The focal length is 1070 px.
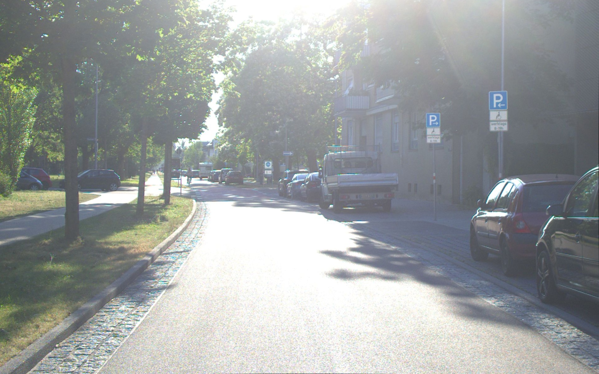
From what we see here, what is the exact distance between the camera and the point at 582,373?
893 centimetres

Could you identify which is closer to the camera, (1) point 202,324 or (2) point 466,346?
(2) point 466,346

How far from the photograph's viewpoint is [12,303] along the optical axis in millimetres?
12362

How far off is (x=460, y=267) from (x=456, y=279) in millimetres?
1788

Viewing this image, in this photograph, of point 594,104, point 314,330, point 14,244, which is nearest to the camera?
point 314,330

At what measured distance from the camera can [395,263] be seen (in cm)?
1791

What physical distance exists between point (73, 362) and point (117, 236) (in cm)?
1422

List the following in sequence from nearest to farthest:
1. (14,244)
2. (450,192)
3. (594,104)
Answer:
(14,244) < (594,104) < (450,192)

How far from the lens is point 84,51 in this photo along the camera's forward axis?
16409 mm

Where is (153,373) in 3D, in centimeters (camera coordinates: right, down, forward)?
(-119, 157, 884)

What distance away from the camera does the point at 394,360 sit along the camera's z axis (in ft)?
30.2

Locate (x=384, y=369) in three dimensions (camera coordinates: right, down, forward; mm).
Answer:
(717, 1527, 8807)

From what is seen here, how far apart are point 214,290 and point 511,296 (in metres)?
3.92

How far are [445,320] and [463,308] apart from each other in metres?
1.06

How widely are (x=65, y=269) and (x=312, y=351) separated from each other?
7559 millimetres

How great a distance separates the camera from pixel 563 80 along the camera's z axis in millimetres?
41565

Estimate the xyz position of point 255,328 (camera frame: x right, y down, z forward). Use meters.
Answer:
(-0.43, 1.47, 10.93)

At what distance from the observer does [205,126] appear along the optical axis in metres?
39.8

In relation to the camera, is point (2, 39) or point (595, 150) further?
point (595, 150)

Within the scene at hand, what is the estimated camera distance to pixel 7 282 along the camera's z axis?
47.4 ft

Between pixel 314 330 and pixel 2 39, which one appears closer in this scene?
pixel 314 330

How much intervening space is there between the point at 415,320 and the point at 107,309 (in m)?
3.44

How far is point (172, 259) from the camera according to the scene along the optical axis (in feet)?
60.9
